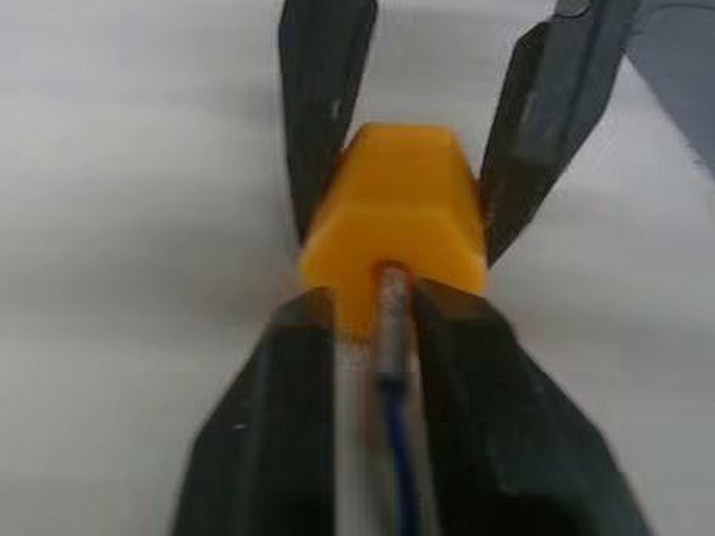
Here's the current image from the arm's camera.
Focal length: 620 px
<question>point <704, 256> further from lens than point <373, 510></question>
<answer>Yes.</answer>
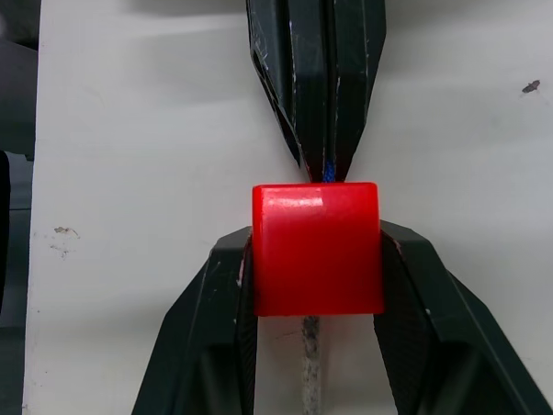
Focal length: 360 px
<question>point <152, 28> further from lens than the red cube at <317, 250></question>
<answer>Yes.</answer>
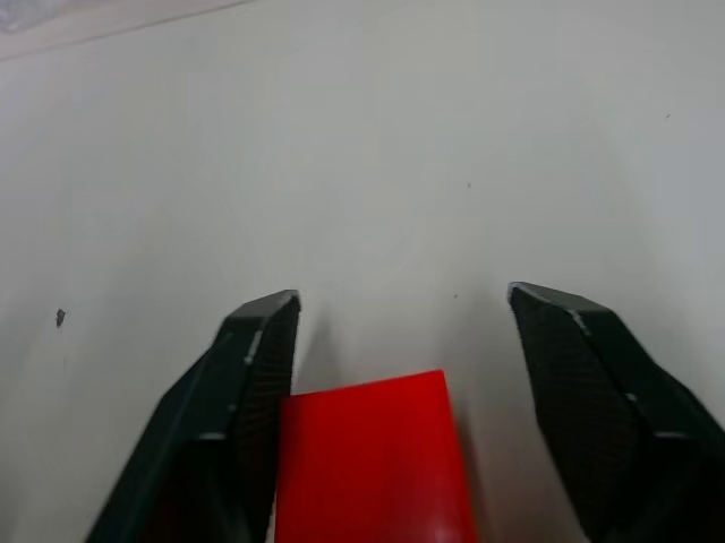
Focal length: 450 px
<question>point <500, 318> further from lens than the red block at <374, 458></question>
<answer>Yes.</answer>
